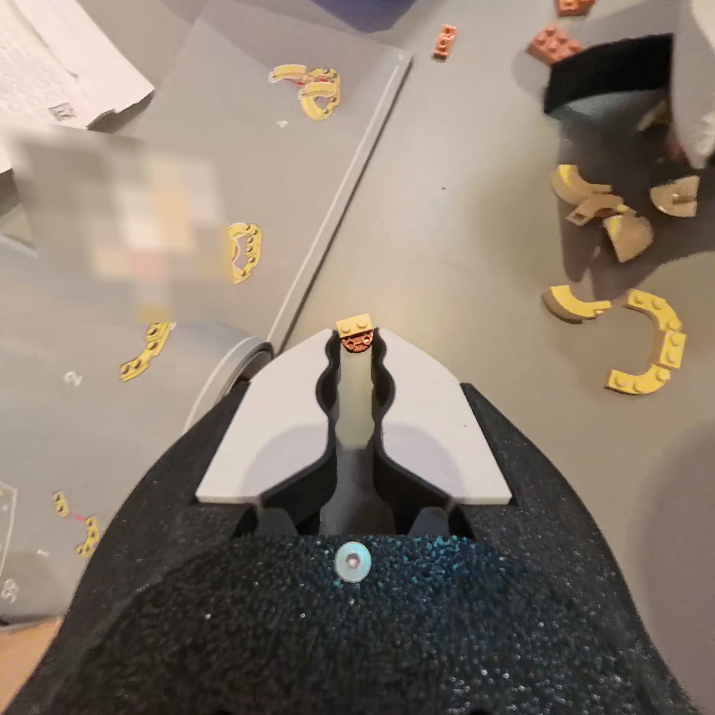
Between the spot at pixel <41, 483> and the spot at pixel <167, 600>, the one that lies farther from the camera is the spot at pixel <41, 483>.
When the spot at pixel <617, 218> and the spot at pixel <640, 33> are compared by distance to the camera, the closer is the spot at pixel <617, 218>.
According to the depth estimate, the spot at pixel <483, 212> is 15.3 cm from the camera.
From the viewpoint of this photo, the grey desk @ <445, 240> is 15.2 cm away.
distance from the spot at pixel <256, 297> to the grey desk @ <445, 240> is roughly 9.9 cm
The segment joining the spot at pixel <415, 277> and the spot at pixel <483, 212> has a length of 4.9 cm.
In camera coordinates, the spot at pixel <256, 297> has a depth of 14.7 cm.
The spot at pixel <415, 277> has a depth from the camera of 15.0 cm.
